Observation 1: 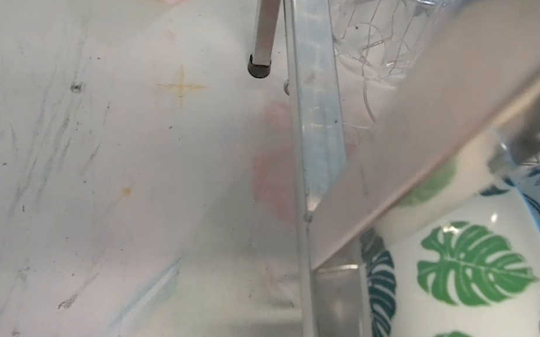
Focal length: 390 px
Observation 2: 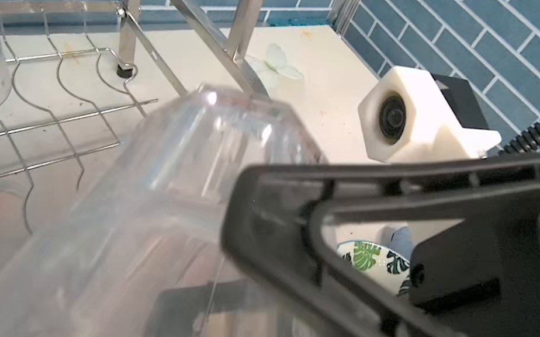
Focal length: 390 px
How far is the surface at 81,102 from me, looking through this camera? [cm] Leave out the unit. 44.7
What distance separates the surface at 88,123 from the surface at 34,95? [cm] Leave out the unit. 5.6
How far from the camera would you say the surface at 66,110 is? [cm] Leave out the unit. 43.4
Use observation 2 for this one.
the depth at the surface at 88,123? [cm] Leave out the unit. 43.3
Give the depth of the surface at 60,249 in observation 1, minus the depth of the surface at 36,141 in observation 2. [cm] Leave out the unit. -16.8
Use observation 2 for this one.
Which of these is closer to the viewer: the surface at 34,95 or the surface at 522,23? surface at 34,95
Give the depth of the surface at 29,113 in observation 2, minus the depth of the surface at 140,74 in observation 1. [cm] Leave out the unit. 13.9
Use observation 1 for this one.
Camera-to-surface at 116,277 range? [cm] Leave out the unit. 23.1
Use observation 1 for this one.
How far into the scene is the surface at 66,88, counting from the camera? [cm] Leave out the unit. 26.8
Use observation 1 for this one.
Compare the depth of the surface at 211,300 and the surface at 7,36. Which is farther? surface at 7,36
